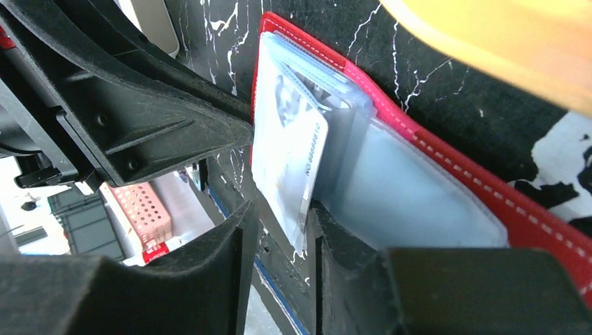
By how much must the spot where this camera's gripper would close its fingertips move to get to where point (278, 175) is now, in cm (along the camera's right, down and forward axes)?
(-0.1, -1.5, 0.4)

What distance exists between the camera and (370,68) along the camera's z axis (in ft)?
0.366

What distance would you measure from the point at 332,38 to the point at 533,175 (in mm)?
84

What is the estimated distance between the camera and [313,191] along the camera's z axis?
0.135 m

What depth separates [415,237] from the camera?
105mm

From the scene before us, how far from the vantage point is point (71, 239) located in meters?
2.167

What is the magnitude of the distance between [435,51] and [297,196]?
0.265 feet

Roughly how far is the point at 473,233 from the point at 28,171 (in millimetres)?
368

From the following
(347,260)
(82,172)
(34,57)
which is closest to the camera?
(347,260)

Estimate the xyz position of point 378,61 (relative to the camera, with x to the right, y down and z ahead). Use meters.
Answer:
(0.029, -0.039, 0.108)

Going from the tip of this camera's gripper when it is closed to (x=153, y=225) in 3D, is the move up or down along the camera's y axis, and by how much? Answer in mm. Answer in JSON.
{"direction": "down", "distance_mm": 106}

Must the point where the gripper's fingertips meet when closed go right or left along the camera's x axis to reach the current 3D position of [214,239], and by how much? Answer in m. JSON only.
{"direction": "left", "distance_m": 0.017}

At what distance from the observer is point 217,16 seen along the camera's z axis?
0.191 metres

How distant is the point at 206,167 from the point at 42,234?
8.463ft

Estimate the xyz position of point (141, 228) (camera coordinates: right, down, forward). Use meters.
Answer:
(-0.345, 0.129, 0.669)

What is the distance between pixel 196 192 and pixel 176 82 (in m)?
0.250

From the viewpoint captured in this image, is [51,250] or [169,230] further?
[51,250]

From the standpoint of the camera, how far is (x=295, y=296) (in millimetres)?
253

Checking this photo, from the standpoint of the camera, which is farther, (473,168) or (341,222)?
(341,222)

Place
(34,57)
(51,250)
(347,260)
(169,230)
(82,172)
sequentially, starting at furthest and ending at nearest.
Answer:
(51,250), (169,230), (82,172), (34,57), (347,260)

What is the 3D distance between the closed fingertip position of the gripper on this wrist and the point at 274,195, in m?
0.015

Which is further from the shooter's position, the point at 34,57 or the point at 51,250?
the point at 51,250

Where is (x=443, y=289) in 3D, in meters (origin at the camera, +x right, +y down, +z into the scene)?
(0.015, 0.012, 0.031)

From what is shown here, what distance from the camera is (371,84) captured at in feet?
0.361

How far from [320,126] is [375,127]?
20 millimetres

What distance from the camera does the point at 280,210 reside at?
0.161 m

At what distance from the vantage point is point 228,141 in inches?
6.87
